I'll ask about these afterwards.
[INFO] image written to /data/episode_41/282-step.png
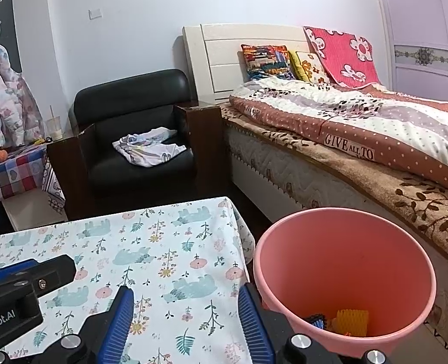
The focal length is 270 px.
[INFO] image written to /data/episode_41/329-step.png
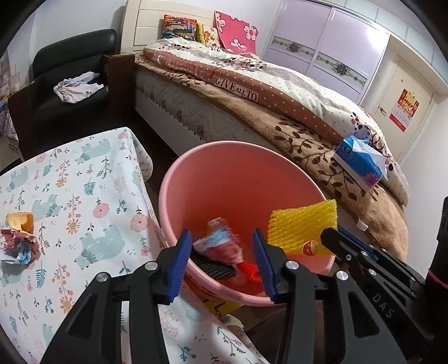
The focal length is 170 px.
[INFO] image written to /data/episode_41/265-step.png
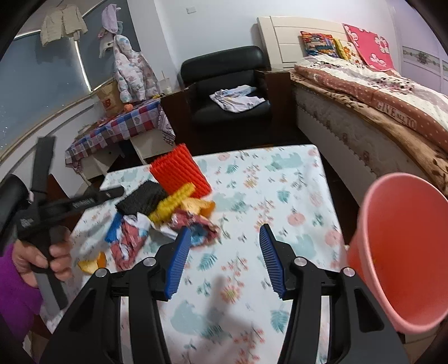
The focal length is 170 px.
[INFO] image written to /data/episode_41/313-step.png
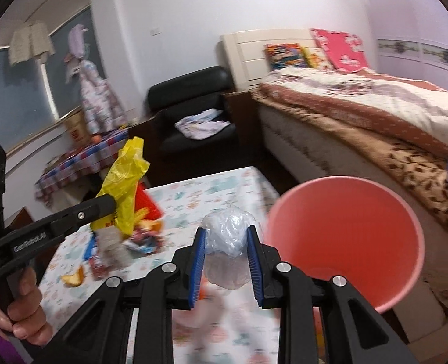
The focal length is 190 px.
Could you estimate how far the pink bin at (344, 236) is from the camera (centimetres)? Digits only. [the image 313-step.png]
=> 28.4
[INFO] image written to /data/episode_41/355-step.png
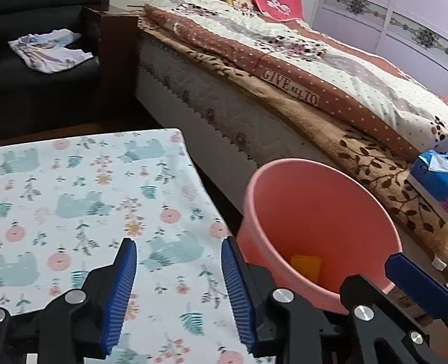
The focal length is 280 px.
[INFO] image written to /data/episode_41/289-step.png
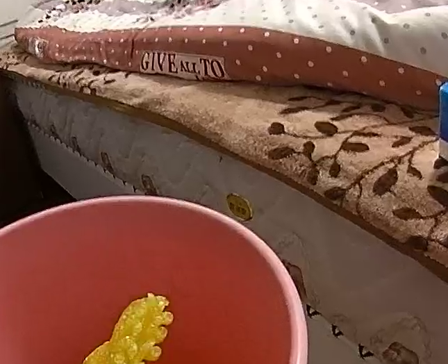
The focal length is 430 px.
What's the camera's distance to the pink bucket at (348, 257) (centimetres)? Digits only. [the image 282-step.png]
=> 35.3
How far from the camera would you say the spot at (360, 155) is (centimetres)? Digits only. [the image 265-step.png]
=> 50.5
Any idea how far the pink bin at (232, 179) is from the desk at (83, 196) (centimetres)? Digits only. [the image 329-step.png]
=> 22.5
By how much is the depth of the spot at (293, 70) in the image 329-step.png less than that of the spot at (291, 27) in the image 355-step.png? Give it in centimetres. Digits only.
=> 126.8
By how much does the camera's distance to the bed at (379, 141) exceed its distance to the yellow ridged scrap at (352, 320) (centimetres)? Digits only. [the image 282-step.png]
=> 22.4
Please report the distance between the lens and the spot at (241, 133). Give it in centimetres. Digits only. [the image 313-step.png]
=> 125.8
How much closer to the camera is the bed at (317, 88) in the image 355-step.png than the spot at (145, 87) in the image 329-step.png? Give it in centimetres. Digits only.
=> 19.8
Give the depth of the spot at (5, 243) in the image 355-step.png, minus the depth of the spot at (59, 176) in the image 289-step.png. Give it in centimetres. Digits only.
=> -93.1
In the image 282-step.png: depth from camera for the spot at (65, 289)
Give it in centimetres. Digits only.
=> 29.0
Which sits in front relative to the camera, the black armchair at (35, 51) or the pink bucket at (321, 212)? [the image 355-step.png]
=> pink bucket
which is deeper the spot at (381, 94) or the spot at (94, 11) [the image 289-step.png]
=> spot at (94, 11)
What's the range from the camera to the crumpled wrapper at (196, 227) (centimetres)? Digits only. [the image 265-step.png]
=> 20.3
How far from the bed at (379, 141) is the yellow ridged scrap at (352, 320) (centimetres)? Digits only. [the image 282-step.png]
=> 40.9
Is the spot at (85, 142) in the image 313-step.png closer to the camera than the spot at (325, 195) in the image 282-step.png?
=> no
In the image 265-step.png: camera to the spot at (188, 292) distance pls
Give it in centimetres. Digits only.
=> 16.0
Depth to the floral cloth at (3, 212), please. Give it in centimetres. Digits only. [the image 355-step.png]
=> 22.8
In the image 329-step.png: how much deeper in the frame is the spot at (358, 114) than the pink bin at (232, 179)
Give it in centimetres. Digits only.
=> 18.8
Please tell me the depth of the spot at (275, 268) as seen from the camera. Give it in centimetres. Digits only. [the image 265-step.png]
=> 8.0
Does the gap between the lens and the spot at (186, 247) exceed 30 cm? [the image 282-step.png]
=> yes
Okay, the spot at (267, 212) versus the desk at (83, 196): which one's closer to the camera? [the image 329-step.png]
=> desk at (83, 196)
